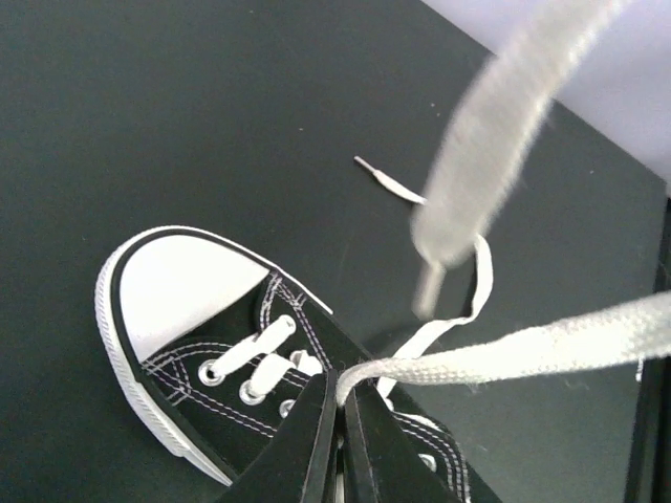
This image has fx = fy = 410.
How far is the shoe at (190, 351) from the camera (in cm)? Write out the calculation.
Actual span ≈ 8.4 cm
Endpoints: (132, 406), (281, 269)
Span in the image = √((281 - 132)² + (406 - 269)²) = 202 px
Distance = focal length × actual span / span in the image = 410 × 8.4 / 202 = 17.0 cm
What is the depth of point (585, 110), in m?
0.549
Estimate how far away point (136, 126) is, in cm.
26.0
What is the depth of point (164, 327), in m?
0.159
